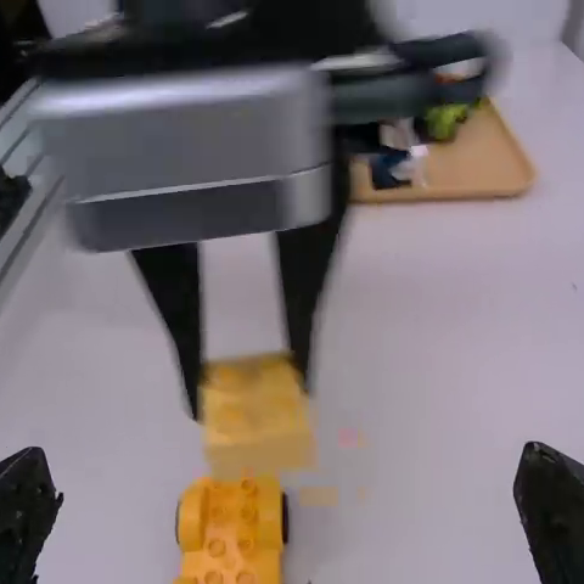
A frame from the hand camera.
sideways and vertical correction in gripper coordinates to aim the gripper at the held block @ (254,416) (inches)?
Left 0.4 inches, down 1.1 inches.
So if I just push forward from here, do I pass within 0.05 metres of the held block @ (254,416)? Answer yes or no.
Yes.
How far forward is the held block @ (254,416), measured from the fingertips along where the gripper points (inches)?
2.0 inches.
